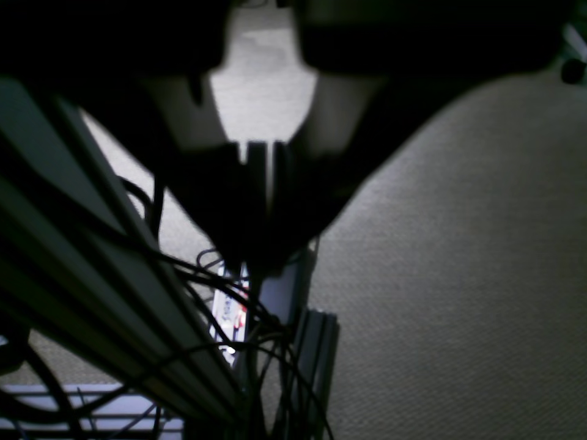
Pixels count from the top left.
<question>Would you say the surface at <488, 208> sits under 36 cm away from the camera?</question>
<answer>No</answer>
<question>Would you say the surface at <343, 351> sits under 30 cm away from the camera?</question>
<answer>No</answer>
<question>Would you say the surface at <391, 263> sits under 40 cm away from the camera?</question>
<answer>No</answer>
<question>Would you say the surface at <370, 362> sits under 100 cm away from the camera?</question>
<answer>Yes</answer>
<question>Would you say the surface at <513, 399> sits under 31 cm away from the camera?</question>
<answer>No</answer>
